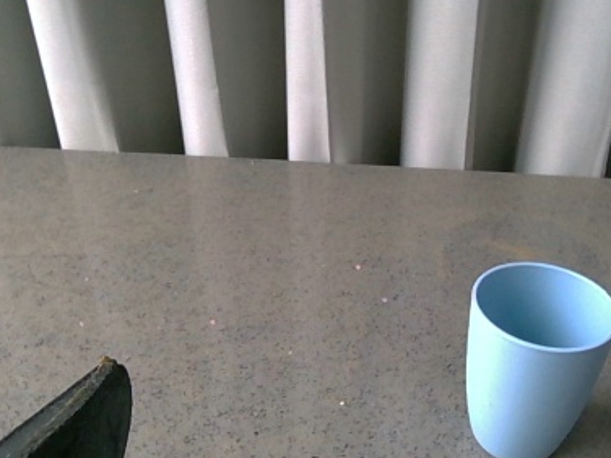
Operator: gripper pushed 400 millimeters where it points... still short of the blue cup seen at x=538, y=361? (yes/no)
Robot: no
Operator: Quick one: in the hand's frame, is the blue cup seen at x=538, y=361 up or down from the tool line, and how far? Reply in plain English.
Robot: For the arm to point straight at the blue cup seen at x=538, y=361, its up/down shift in the end effector's frame is 142 millimeters down.
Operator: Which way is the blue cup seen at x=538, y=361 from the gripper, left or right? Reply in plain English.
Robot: The lateral correction needed for the blue cup seen at x=538, y=361 is to the right.
